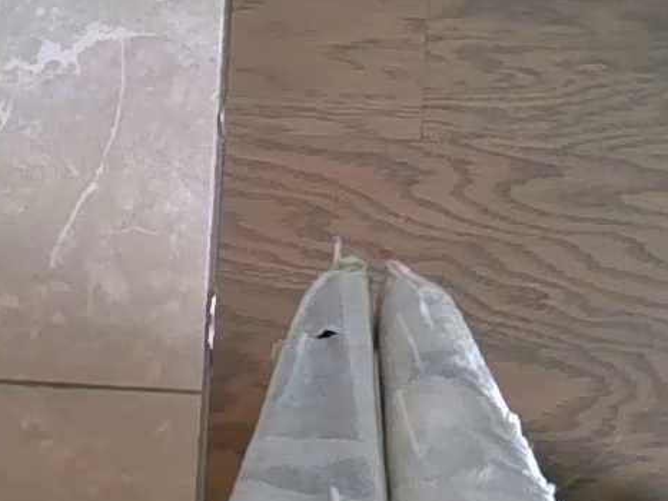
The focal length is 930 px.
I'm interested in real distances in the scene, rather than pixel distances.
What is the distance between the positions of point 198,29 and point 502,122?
20.7 cm

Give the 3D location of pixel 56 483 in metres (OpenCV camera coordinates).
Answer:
(-0.177, 0.149, 0.568)

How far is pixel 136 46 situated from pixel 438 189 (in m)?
0.22

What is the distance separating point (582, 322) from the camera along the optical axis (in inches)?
23.73

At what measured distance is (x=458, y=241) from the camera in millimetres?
605

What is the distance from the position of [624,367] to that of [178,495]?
29.9 centimetres

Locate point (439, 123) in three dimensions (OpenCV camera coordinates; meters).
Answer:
(0.069, -0.081, 0.613)

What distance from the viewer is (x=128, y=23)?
24.01 inches

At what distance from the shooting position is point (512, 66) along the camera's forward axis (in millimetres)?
620

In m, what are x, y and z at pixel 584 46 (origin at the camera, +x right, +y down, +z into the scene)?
(0.163, -0.131, 0.624)

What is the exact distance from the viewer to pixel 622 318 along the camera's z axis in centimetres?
60.4

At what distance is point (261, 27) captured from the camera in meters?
0.61

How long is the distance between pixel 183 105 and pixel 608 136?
27.7cm

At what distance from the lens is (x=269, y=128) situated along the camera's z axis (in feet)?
1.99

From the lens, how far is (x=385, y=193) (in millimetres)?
606

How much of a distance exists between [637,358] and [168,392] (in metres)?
0.30

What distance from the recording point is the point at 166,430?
57.7cm

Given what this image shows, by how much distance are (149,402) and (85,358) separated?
0.05 metres
